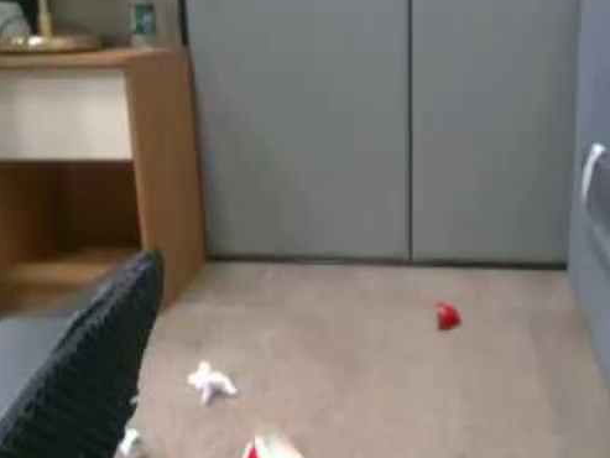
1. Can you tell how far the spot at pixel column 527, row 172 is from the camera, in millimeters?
It's 1374mm away.
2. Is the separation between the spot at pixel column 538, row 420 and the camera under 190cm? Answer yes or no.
Yes.
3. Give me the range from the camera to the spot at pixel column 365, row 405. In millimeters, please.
979mm or so.
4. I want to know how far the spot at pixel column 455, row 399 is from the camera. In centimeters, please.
The camera is 97.4cm from the spot at pixel column 455, row 399.
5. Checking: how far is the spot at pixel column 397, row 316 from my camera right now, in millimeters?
Looks like 1255mm.
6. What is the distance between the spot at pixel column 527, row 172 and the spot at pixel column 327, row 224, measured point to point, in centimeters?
~49.4cm
